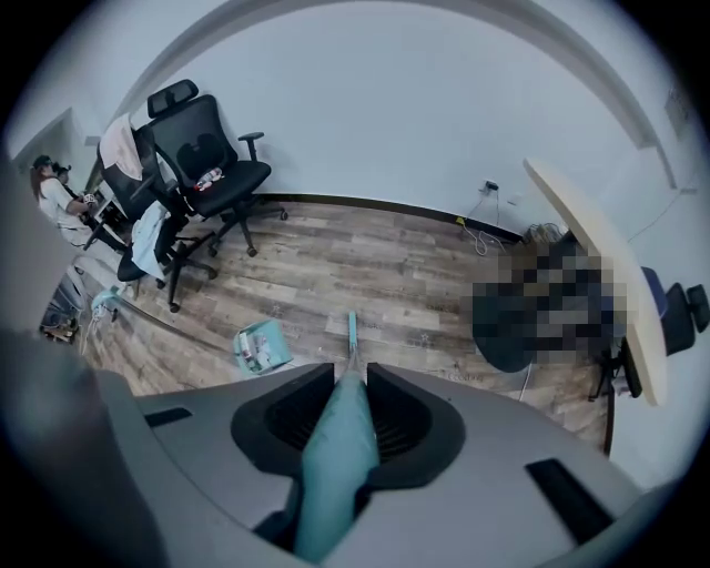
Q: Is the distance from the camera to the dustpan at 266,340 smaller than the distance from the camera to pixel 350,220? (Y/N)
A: Y
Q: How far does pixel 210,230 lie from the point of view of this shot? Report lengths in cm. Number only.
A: 121.9
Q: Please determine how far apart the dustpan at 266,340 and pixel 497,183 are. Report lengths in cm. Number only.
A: 170.5
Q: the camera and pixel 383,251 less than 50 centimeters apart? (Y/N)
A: N
